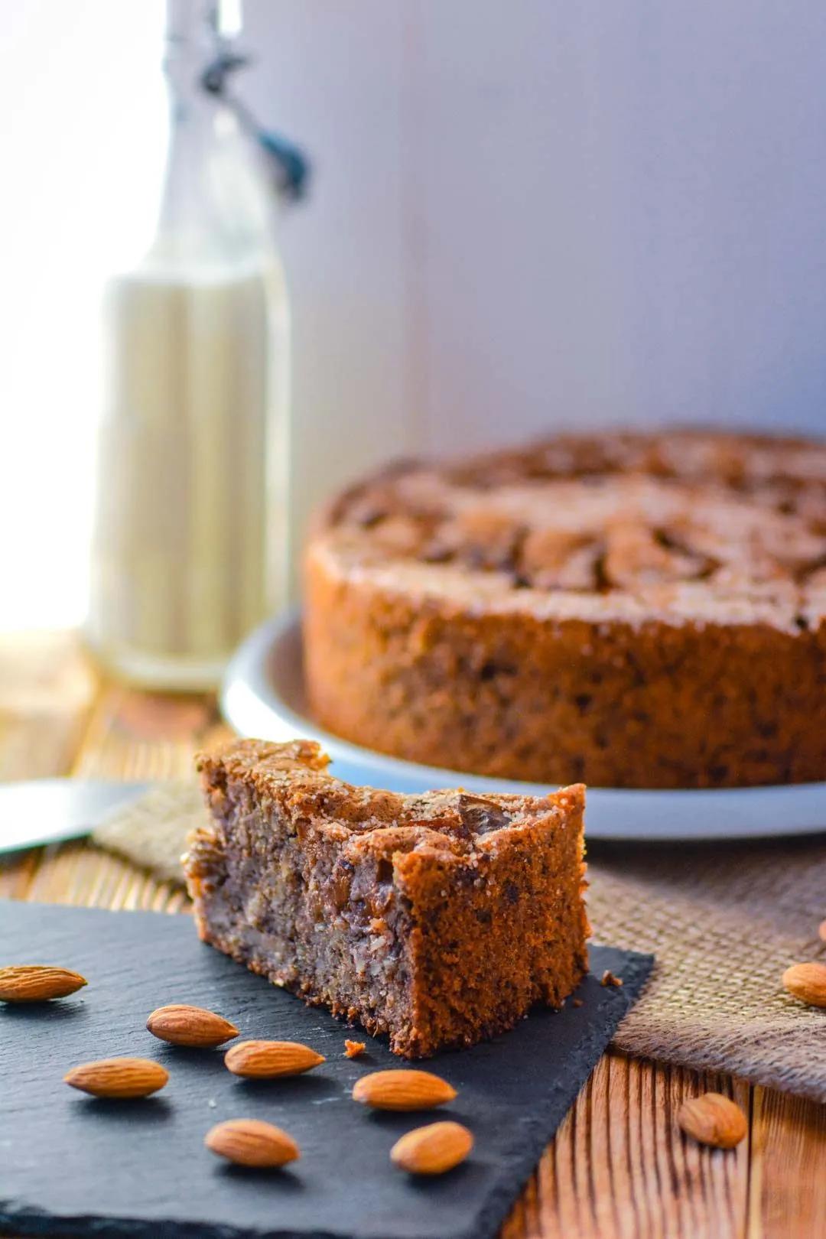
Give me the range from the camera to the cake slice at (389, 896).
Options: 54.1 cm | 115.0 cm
54.1 cm
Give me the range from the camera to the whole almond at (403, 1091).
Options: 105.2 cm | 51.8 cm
51.8 cm
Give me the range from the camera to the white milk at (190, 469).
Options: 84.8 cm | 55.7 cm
84.8 cm
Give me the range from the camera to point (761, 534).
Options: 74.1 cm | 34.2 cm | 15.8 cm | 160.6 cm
74.1 cm
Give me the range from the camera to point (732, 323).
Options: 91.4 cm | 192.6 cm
91.4 cm
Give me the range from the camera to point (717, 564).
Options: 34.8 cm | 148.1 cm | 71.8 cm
71.8 cm
